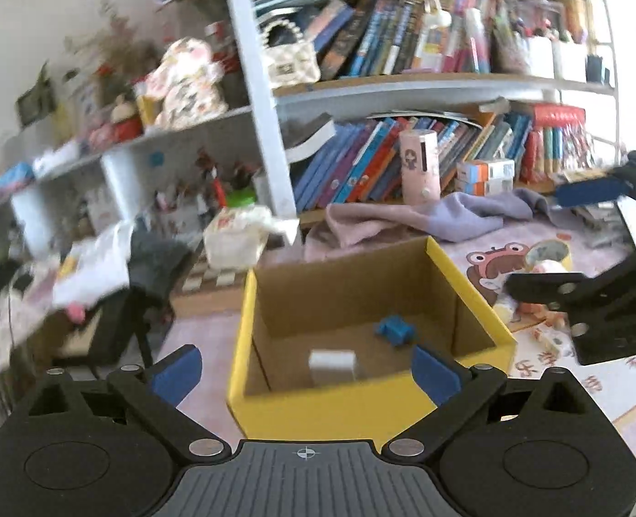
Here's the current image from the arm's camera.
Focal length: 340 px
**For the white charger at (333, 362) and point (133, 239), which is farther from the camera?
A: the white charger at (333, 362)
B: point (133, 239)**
B

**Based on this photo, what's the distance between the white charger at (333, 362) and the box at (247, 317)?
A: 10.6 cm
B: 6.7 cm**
A

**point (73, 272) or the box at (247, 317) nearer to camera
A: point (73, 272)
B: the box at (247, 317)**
B

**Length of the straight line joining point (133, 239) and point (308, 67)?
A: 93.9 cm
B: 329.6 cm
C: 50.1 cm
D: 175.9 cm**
C

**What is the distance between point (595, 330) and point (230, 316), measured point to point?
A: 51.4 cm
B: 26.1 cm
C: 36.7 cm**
A

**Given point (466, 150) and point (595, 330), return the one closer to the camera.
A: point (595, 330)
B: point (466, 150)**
A

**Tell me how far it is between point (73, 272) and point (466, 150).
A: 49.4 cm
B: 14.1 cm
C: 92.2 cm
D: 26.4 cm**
C

